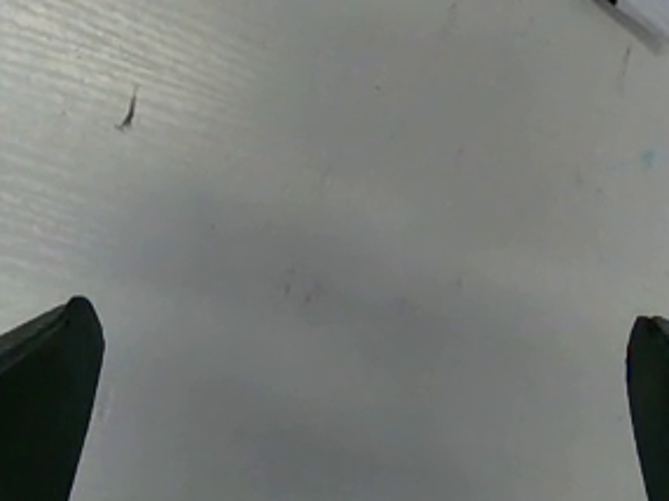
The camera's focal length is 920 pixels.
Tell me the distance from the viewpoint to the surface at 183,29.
The surface at 183,29 lies at roughly 0.280 metres from the camera.
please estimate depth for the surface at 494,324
The z-distance from the camera to the surface at 494,324 is 0.309 metres.
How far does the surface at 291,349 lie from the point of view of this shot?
The surface at 291,349 is at a depth of 0.297 metres.
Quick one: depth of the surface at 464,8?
The range from the camera to the surface at 464,8 is 0.296 metres.
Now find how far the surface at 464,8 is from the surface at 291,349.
Measured point to point, the surface at 291,349 and the surface at 464,8 are 0.124 metres apart.
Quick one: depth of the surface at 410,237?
From where the picture was taken, the surface at 410,237 is about 0.300 metres away.
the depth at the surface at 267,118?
In this image, the depth of the surface at 267,118 is roughly 0.288 metres.
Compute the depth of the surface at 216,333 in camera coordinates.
The surface at 216,333 lies at roughly 0.292 metres from the camera.
